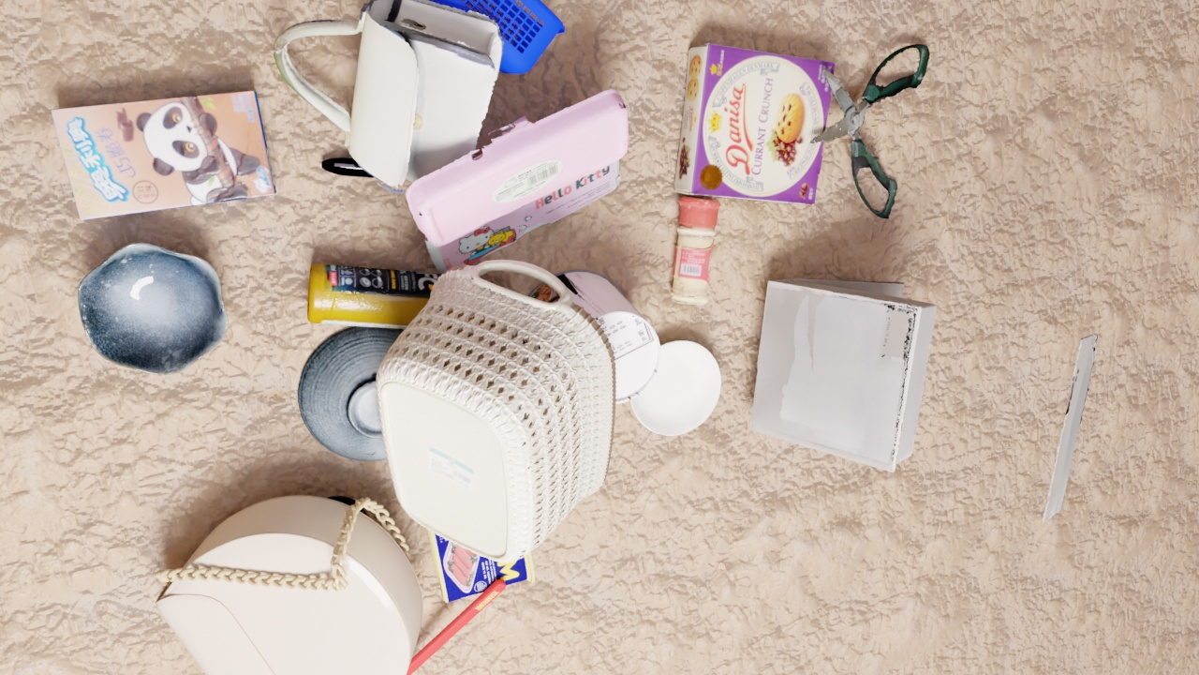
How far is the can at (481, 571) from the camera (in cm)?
86.3
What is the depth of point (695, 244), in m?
0.855
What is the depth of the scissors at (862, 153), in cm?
90.9
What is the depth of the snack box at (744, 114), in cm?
86.7
